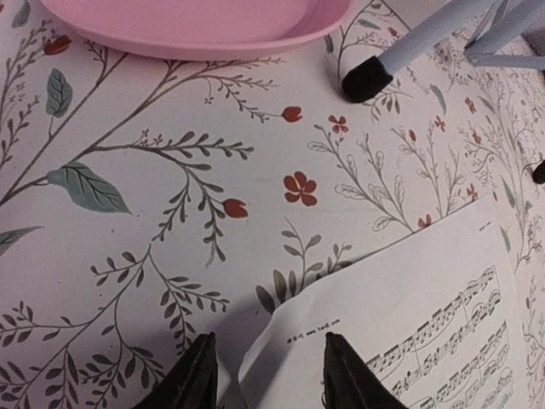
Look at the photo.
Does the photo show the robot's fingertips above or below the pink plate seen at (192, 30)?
below

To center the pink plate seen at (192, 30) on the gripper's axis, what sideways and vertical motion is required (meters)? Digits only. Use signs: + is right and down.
-0.042, -0.111

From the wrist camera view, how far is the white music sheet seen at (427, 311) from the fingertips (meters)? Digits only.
0.093

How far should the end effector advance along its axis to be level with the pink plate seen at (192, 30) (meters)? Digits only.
0.094

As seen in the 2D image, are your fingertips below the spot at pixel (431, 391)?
no

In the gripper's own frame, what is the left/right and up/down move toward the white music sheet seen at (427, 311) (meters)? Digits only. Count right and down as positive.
0.084, 0.023

